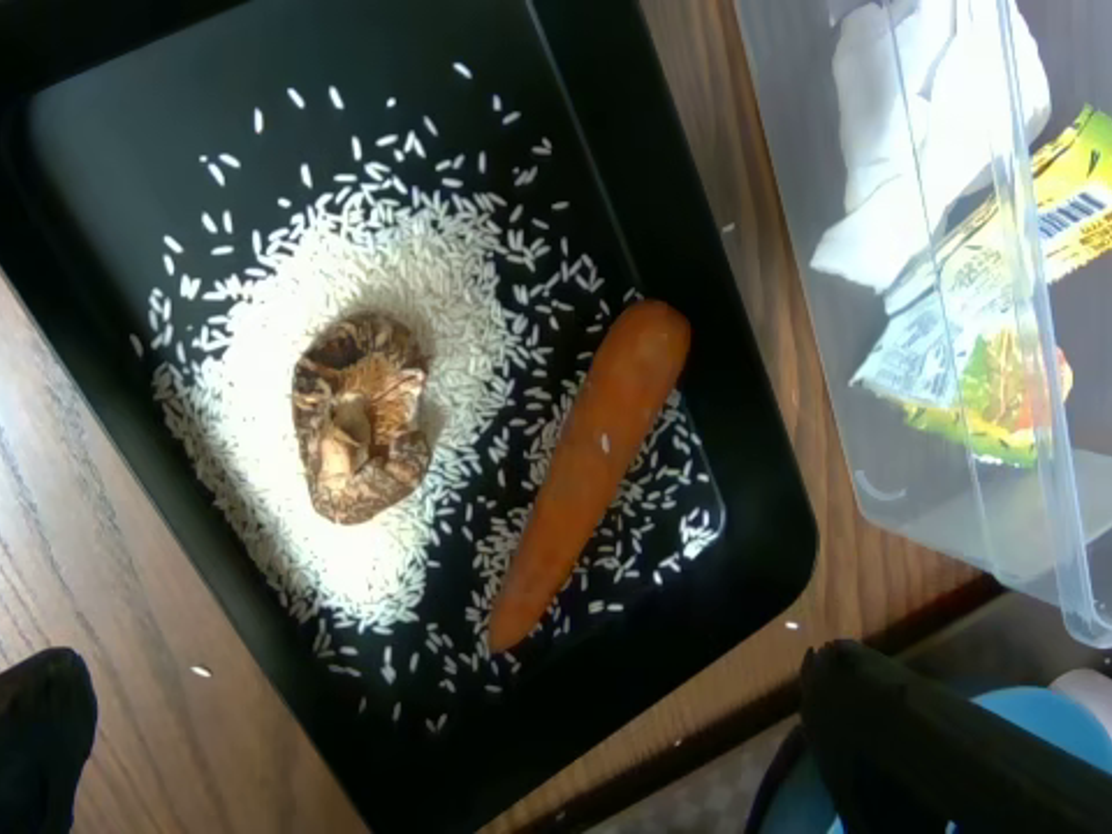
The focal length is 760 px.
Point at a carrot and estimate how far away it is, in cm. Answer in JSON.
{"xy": [647, 339], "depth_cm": 25.1}
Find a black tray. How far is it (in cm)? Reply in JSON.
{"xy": [566, 54], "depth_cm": 24.6}
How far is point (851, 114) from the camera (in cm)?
24.9
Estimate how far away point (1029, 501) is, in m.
0.243
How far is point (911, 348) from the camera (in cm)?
26.7
